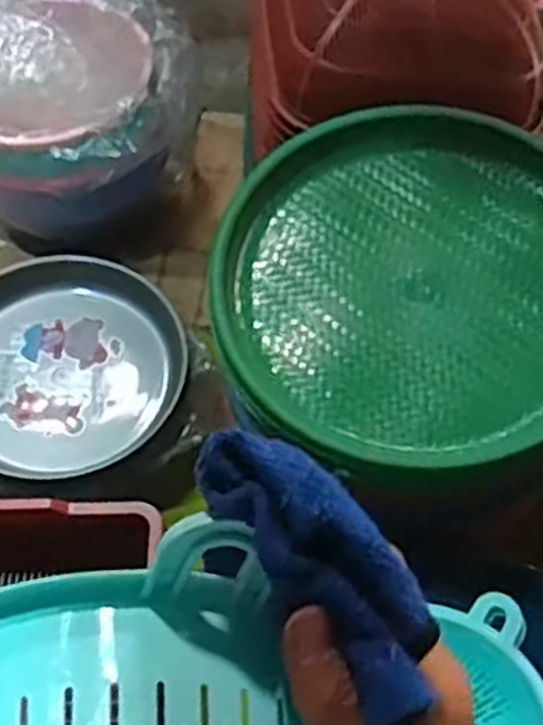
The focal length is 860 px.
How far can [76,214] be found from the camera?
4.193 feet

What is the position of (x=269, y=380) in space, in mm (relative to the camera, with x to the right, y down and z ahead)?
(-1, 18, 784)

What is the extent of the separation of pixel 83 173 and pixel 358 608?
3.026 ft

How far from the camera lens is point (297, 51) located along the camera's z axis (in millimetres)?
961

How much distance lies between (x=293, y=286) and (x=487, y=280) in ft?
0.617

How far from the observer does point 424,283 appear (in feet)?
2.770

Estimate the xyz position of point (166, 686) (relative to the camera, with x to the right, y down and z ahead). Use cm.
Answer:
(-3.4, 10.5, 27.1)

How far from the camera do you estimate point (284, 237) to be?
2.852 feet

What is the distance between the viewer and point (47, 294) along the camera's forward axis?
1.089 metres

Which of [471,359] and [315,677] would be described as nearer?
[315,677]

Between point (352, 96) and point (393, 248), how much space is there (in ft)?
0.674

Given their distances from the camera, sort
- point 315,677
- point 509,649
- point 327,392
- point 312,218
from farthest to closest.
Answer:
1. point 312,218
2. point 327,392
3. point 509,649
4. point 315,677

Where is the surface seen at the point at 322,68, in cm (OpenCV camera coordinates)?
(5.6, -30.9, 95.2)

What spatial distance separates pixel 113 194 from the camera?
4.202 ft

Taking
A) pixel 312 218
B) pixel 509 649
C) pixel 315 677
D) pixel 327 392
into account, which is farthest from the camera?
pixel 312 218

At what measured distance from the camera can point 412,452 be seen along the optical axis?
746 millimetres

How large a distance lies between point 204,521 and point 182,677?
5.3 centimetres

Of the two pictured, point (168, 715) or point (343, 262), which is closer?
point (168, 715)

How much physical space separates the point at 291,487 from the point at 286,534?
0.047ft

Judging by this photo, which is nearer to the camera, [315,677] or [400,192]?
[315,677]

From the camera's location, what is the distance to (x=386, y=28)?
0.936 metres

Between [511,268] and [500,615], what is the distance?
0.334 meters

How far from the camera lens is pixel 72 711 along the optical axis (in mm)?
262
